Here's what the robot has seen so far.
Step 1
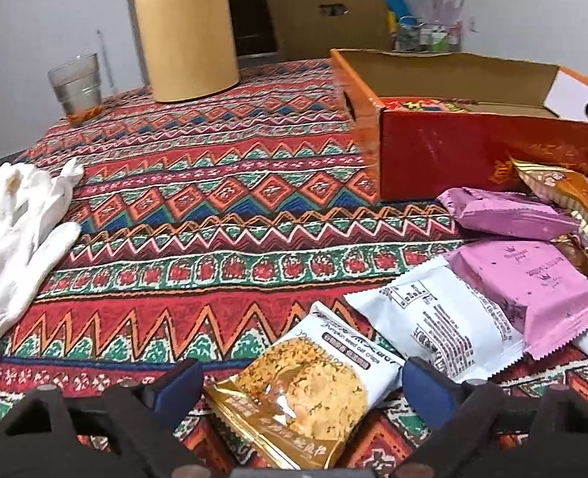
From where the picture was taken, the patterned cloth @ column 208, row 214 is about 27.4 centimetres away.
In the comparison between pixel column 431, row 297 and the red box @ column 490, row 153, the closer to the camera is pixel column 431, row 297.
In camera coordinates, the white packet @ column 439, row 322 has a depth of 14.9 centimetres.
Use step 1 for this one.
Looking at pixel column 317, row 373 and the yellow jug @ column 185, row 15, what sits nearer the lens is pixel column 317, row 373.
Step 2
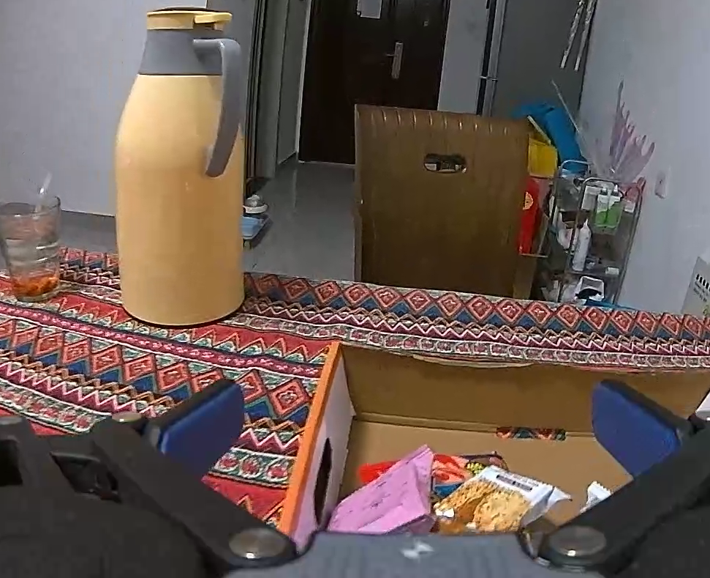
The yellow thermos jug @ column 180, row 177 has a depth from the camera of 48.4 centimetres.
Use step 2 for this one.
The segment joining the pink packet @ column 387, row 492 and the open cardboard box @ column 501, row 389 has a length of 15.7 centimetres.
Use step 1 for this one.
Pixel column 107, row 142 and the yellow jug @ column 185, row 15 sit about 20.5 centimetres from each other.
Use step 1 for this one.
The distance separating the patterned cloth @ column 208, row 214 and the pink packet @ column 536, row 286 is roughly 21.7 centimetres.
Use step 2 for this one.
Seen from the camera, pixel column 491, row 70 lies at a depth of 276.1 centimetres.
